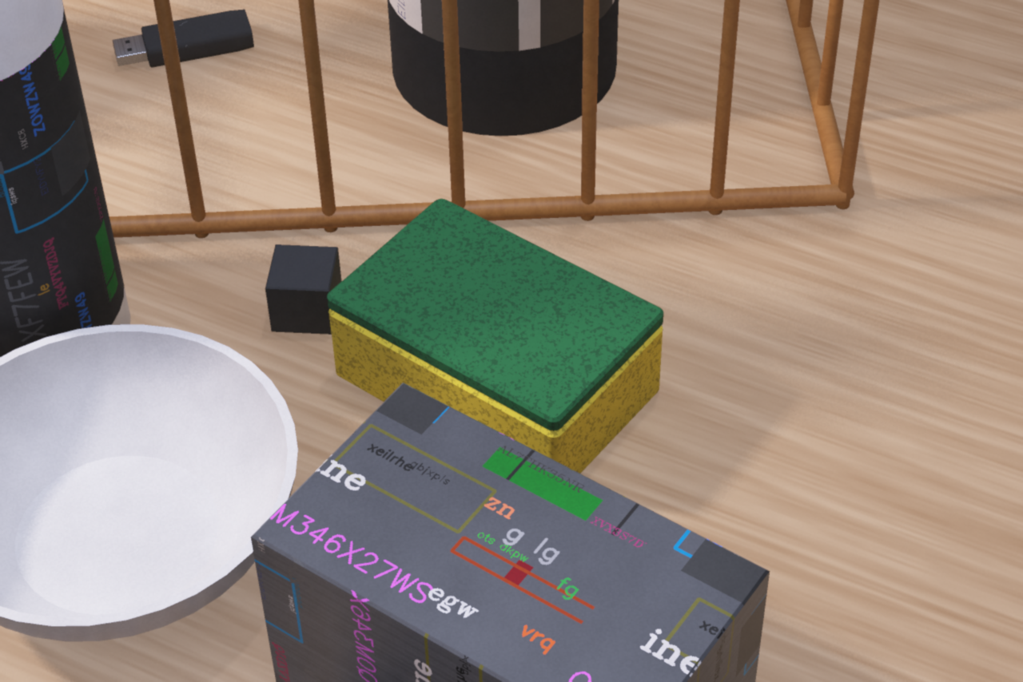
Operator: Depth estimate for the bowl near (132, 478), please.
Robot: Estimated at 24.6 inches.
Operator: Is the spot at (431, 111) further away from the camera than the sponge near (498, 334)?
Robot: Yes.
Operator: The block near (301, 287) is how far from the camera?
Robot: Estimated at 26.0 inches.
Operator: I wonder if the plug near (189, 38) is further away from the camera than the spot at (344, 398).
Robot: Yes.
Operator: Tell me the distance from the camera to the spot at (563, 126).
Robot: Its depth is about 29.5 inches.
